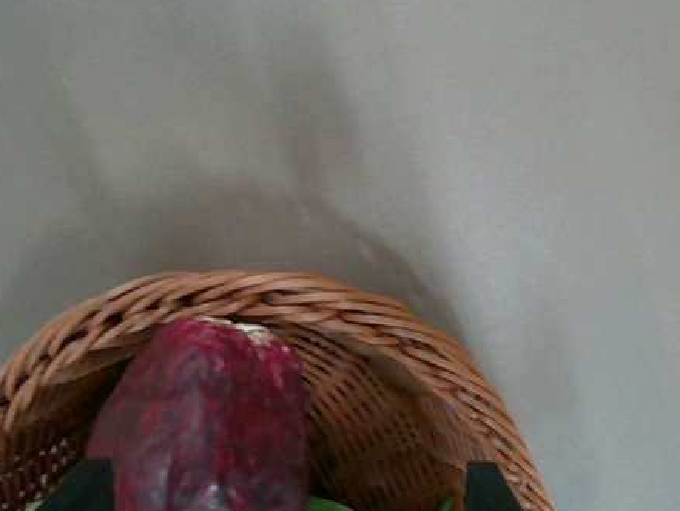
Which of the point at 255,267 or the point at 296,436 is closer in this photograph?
the point at 296,436

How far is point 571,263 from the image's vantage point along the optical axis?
0.283 meters

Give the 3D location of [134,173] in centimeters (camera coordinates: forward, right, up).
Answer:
(25.7, -8.9, 3.5)

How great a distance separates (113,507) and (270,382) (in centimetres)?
7.3

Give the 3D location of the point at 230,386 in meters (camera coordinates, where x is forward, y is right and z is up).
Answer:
(0.194, -0.036, -0.043)

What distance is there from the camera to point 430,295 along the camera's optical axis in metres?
0.283

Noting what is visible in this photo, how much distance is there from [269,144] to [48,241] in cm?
10.8

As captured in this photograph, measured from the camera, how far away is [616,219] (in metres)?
0.279

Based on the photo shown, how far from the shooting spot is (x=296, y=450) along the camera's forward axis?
0.216 meters

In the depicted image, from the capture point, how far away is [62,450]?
253 millimetres

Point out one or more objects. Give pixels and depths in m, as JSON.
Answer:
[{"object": "dark red apple", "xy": [207, 448], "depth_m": 0.184}]

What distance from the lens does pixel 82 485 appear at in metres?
0.131

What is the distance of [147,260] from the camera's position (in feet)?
0.880

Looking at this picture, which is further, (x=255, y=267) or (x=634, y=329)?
(x=634, y=329)

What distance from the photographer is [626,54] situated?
25.8cm

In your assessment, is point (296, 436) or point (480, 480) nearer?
point (480, 480)

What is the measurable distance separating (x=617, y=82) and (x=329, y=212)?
13.7 cm

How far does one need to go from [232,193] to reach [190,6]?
7.7cm
